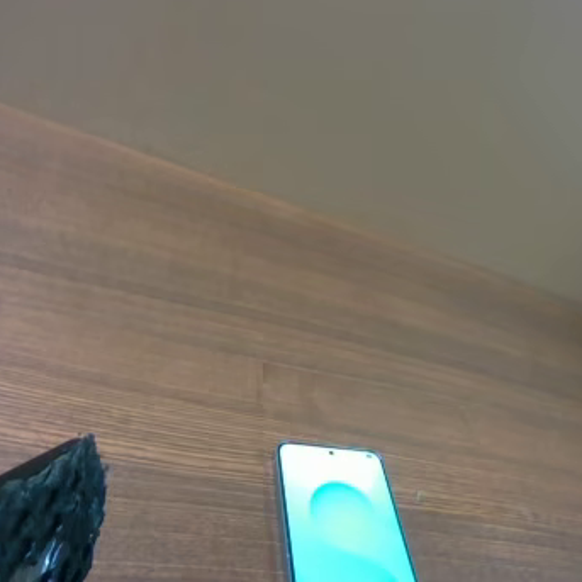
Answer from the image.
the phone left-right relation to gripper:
left
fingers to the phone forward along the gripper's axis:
0.13 m
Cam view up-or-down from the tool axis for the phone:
down
